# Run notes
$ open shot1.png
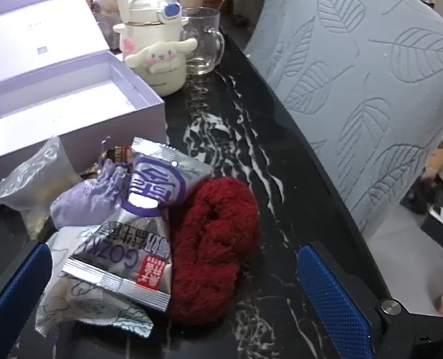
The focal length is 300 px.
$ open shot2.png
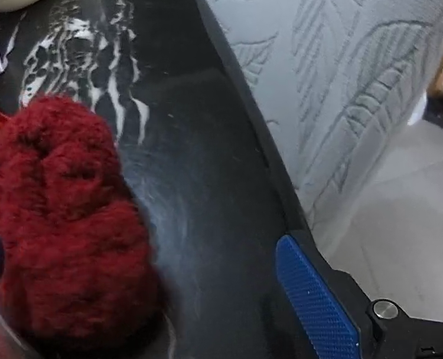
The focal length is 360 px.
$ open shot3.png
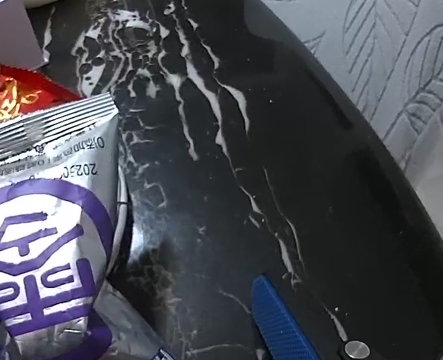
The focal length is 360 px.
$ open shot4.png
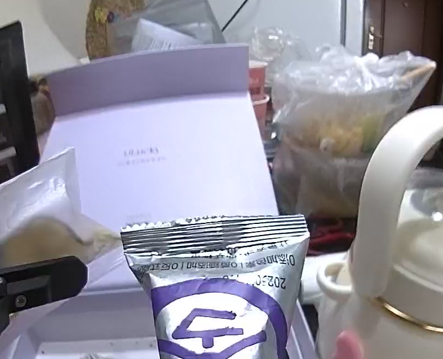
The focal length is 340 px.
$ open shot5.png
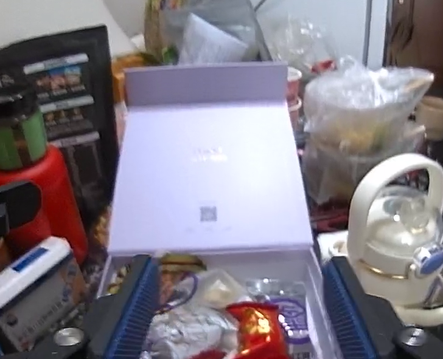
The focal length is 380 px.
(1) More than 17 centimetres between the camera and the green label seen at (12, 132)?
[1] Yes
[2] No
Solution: 1
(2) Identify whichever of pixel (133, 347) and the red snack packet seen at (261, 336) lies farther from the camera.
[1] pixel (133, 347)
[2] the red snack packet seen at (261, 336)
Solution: 2
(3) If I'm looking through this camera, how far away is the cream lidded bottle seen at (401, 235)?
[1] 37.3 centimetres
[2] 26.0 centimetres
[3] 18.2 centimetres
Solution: 2
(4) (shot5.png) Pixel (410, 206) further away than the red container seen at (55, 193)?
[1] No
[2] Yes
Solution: 1
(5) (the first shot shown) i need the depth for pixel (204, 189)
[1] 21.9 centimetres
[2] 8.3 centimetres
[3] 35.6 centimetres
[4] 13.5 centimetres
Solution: 1
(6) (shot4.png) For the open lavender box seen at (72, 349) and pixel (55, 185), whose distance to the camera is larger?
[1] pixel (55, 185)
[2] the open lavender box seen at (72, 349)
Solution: 2
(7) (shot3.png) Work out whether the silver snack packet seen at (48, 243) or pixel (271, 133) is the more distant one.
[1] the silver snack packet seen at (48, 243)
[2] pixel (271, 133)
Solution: 2
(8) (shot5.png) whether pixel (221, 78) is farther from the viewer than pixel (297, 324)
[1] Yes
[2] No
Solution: 1
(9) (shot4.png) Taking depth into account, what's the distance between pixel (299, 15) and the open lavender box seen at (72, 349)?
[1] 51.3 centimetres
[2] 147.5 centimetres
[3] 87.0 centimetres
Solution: 3
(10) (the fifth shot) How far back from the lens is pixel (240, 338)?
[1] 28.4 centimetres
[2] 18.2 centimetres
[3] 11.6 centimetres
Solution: 1
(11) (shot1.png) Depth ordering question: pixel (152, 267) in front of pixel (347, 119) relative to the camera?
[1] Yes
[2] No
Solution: 1
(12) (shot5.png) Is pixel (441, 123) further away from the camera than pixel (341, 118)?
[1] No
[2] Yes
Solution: 2
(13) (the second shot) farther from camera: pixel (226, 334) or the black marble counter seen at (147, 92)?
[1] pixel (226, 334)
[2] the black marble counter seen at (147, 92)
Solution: 2
